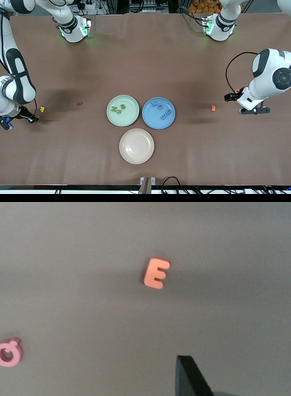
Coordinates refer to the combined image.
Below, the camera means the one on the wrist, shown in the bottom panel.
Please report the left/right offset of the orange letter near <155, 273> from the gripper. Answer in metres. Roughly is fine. Right by 0.06 m.
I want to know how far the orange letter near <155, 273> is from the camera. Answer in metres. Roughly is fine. 0.32 m.
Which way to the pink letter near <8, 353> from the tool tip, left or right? Left.
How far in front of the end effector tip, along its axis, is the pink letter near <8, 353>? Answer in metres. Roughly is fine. 0.20 m.
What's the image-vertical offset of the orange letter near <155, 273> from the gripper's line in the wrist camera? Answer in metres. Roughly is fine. Up by 0.03 m.
